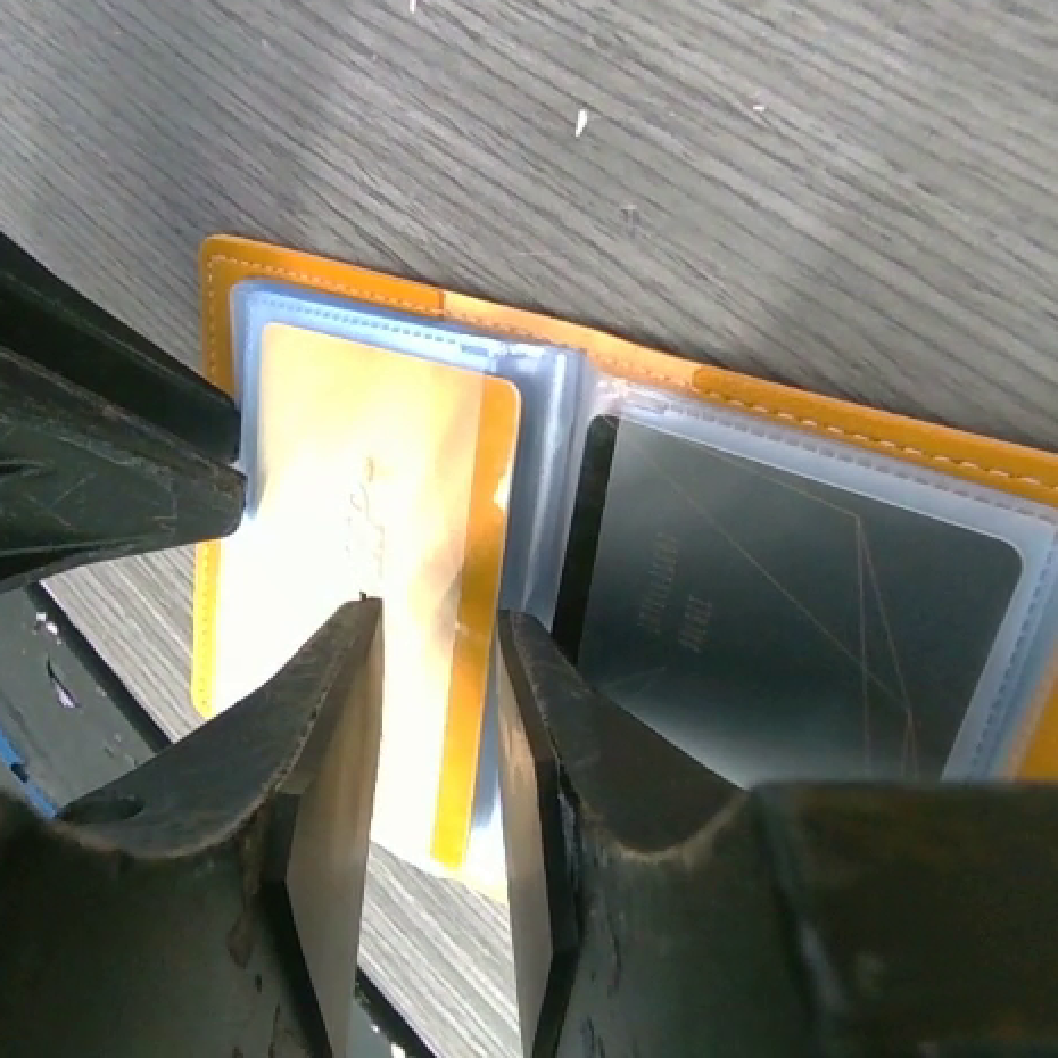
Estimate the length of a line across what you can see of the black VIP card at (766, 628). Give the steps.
Actual size ≈ 5.6 cm
Opposite edges: (567, 564), (973, 694)
Size in pixels = √((973 - 567)² + (694 - 564)²) = 426 px
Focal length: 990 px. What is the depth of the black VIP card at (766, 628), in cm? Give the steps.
Depth = focal length × actual size / size in pixels = 990 × 5.6 / 426 = 13.0 cm
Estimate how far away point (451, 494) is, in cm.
15.7
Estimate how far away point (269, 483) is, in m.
0.18
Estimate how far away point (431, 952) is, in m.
0.20
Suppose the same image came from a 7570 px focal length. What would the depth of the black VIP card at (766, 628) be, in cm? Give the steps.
Depth = focal length × actual size / size in pixels = 7570 × 5.6 / 426 = 99.5 cm
